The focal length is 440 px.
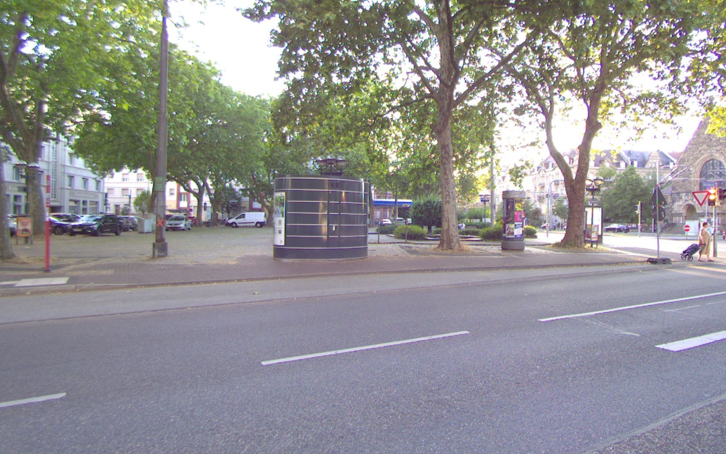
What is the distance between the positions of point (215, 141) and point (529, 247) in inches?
1155

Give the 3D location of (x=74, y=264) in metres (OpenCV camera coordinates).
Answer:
(-8.02, 0.99, 12.77)

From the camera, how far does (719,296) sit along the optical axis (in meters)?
8.54

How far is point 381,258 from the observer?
1507 cm

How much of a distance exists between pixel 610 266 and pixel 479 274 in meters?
5.62

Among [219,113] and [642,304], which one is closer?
[642,304]

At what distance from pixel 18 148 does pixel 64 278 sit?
21.0 m

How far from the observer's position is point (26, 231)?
22.0 m

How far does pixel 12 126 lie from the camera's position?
29.8m

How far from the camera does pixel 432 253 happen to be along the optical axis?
16.8 metres

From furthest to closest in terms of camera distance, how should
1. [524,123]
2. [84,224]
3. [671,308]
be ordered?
[524,123] > [84,224] > [671,308]

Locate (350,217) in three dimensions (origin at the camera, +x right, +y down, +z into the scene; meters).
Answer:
(-0.43, -0.32, 15.23)

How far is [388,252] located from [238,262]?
6.08 meters

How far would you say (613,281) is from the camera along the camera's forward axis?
11031 millimetres

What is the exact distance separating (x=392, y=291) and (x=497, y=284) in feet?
9.38

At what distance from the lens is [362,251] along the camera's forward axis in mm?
15761

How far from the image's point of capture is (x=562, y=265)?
48.4 ft

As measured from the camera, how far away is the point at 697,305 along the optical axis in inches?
298

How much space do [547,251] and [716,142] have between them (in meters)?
71.9

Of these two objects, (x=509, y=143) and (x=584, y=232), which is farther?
(x=509, y=143)

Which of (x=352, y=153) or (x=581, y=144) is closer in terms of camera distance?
(x=581, y=144)

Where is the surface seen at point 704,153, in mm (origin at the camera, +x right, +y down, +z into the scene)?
(57681, -11984, 71383)

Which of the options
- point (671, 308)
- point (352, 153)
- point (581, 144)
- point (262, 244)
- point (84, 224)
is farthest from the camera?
point (352, 153)
